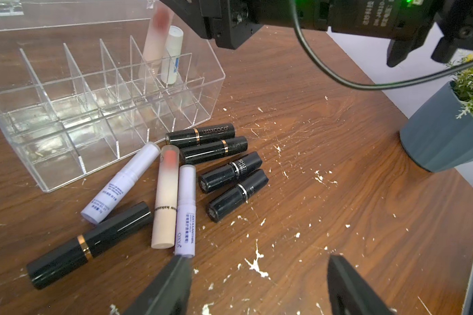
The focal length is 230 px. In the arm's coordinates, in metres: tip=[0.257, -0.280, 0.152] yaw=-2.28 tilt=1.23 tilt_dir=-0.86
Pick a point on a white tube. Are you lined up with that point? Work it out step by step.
White tube: pixel (173, 57)
Where the gripper would land, going straight down: (191, 303)
Gap right in the image ≈ -0.074 m
Gap up in the image ≈ 0.224 m
Image right, in the arm's axes = (cos(yaw), sin(yaw)) = (cos(-2.28), sin(-2.28)) = (-0.651, -0.759)
Image up, in the arm's axes = (-sin(yaw), cos(yaw)) = (0.759, -0.651)
Move = gap right × image right + gap up × image up = -0.074 × (-0.651, -0.759) + 0.224 × (0.759, -0.651) = (0.218, -0.090) m
New position = tip + move = (0.257, -0.280) + (0.218, -0.090) = (0.475, -0.370) m
Distance to move = √(0.218² + (-0.090)²) = 0.236 m
Lined up (within 0.02 m)? 0.236 ≥ 0.02, so no
